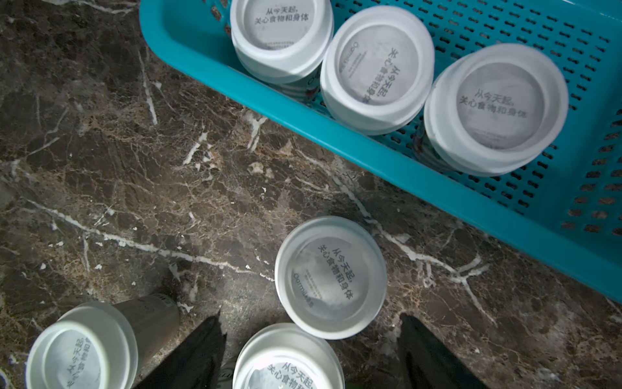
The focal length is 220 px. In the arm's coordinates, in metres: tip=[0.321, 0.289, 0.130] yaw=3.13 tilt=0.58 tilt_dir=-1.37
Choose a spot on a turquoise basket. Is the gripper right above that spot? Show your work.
Turquoise basket: at (551, 207)
Where the gripper would land: (319, 290)
Offset right in the picture ≈ 0.194 m
Offset up in the picture ≈ 0.055 m
Picture right, in the arm's axes = (cos(yaw), sin(yaw)) = (cos(3.13), sin(3.13)) = (-1.000, 0.012)
Picture up, in the arm's axes = (-sin(yaw), cos(yaw)) = (-0.012, -1.000)
Move = offset right × picture right + offset up × picture up = 0.194 × (-1.000, 0.012) + 0.055 × (-0.012, -1.000) = (-0.195, -0.053) m
Target = tip + move = (0.321, 0.289) + (-0.195, -0.053) = (0.126, 0.236) m
Length of the move = √((-0.195)² + (-0.053)²) = 0.202 m
Lined up (within 0.02 m)? 0.202 ≥ 0.02, so no
